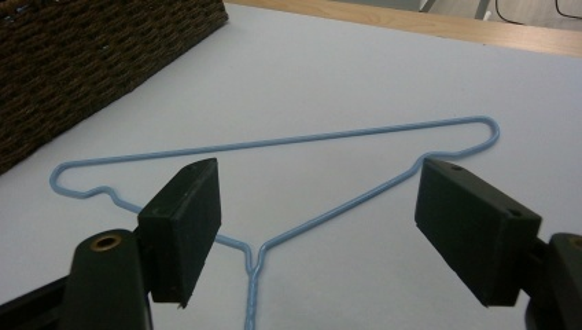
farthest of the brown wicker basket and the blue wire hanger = brown wicker basket
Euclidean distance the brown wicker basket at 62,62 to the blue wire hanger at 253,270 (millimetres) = 283
